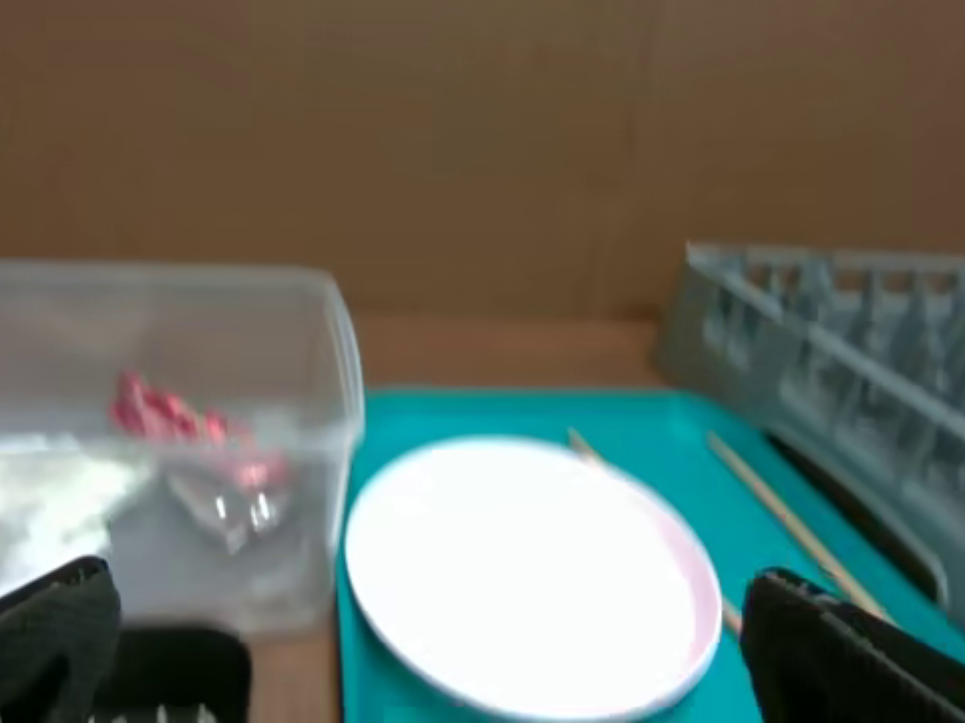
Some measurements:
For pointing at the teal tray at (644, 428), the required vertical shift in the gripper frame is down.
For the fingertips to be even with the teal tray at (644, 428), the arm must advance 13.6 inches.
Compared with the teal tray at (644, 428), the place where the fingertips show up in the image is lower.
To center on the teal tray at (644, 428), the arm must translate right.
